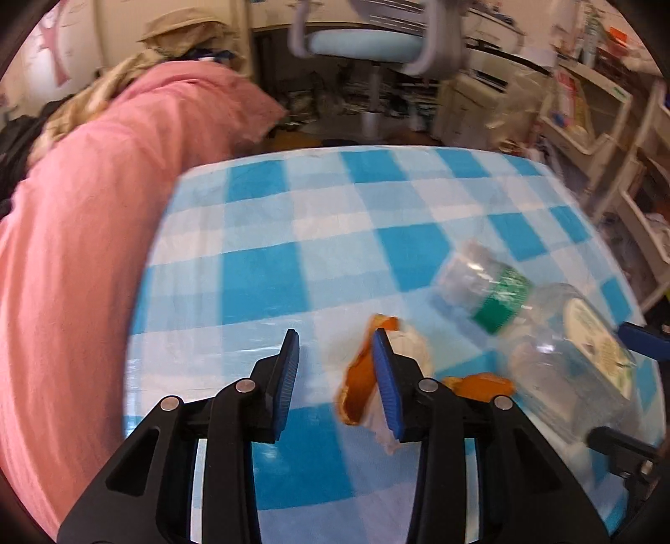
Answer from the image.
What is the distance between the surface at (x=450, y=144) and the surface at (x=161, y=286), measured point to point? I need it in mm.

1261 mm.

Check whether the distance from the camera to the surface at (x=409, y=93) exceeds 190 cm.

No.

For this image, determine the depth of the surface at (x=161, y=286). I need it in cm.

15.1 cm.

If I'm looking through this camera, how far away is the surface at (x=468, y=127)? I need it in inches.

33.2 in.

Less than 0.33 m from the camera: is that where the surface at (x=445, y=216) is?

Yes.

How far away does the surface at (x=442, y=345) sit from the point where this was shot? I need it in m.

0.137 m.

